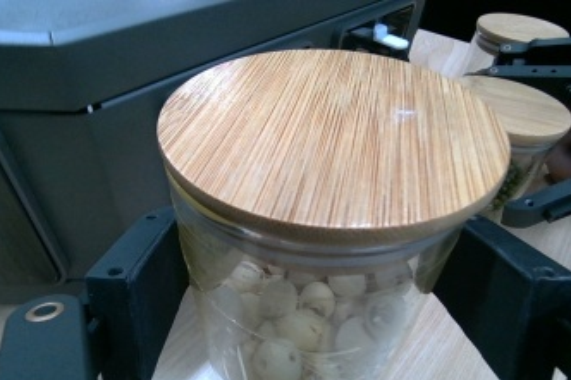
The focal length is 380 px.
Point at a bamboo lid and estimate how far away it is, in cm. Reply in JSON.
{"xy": [506, 28], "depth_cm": 26.4}
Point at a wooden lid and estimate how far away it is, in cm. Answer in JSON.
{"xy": [337, 148], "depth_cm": 6.2}
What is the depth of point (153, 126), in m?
0.122
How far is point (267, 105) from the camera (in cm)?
7.1
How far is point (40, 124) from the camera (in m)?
0.112
